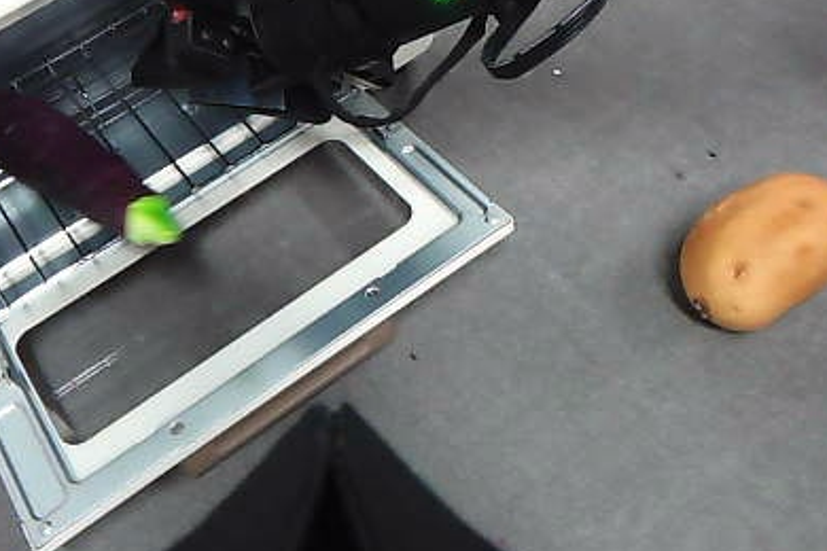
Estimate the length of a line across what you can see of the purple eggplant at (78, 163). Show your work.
Real span ≈ 4.2 cm
Opposite edges: (54, 200), (96, 138)
Apparent span = sqrt((96 - 54)^2 + (200 - 138)^2) = 75 px
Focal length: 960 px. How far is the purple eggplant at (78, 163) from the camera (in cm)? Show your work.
Distance from the camera = focal length * real span / apparent span = 960 * 4.2 / 75 = 53.8 cm
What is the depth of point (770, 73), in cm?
59.1
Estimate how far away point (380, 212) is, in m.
0.590
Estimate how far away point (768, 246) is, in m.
0.459
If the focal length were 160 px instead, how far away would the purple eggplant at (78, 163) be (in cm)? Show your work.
Distance from the camera = focal length * real span / apparent span = 160 * 4.2 / 75 = 9.0 cm
